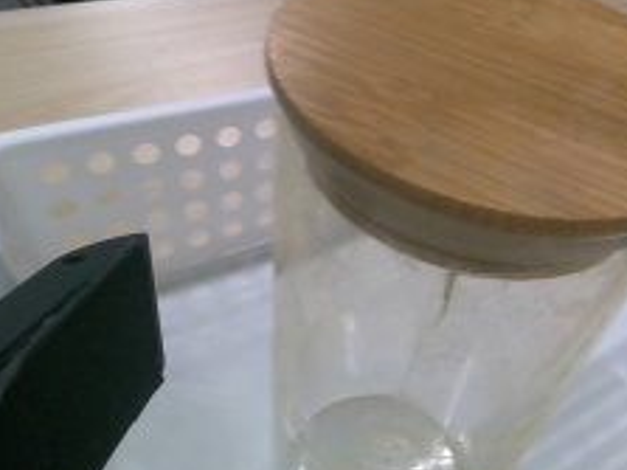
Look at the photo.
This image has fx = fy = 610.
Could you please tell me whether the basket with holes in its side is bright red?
No, it is white.
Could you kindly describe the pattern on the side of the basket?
Rows of round holes
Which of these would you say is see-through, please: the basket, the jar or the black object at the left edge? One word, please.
Jar
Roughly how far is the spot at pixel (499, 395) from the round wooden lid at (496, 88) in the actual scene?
about 49 millimetres
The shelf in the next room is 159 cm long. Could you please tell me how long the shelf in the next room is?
159 cm
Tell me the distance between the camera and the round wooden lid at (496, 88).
about 81 millimetres
